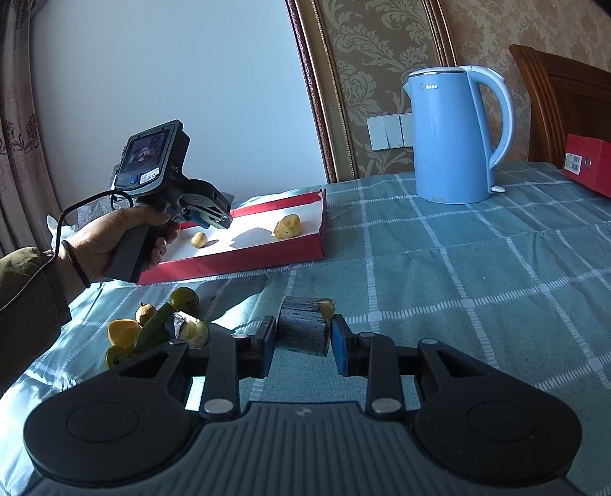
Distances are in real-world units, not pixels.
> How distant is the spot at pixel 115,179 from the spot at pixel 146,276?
0.169m
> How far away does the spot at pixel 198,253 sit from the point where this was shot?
0.459m
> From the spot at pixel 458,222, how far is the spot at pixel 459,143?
0.138m
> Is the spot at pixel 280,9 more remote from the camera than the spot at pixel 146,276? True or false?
true
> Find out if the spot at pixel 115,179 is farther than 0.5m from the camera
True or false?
false
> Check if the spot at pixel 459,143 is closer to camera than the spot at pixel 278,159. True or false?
true
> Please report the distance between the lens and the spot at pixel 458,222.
0.363m
